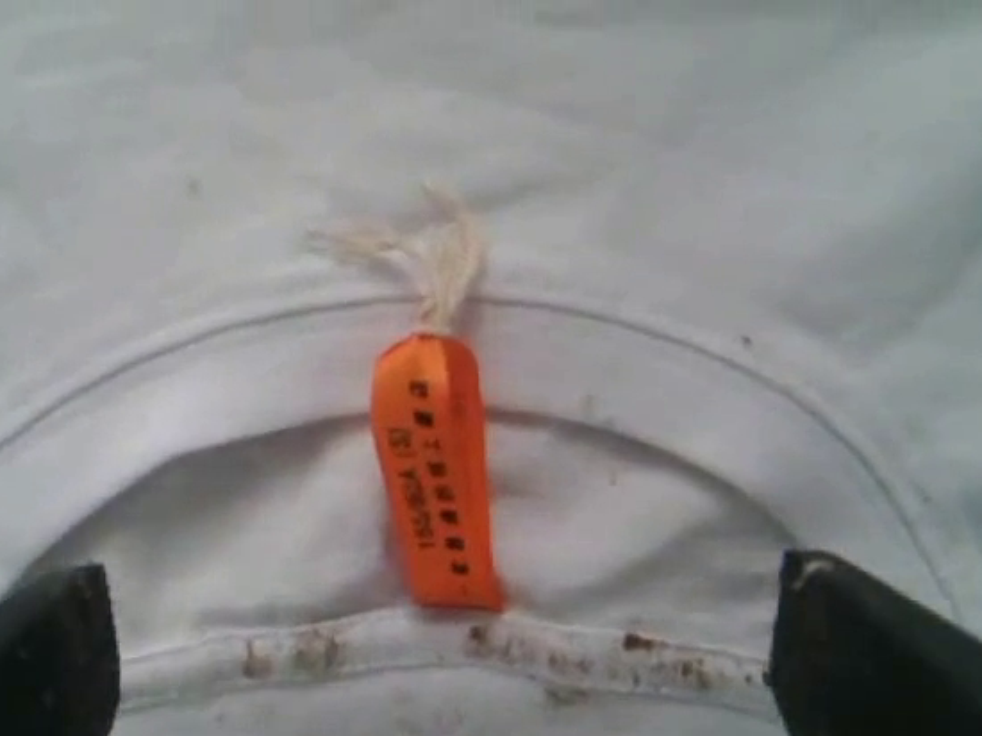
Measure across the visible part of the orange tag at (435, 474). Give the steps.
Real size ≈ 1.6 cm
Edges: (387, 479), (484, 469)
Size in pixels = sqrt((484 - 387)^2 + (479 - 469)^2) = 98 px
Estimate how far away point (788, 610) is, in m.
0.114
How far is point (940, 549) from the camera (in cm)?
15.2
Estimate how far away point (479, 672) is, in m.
0.154
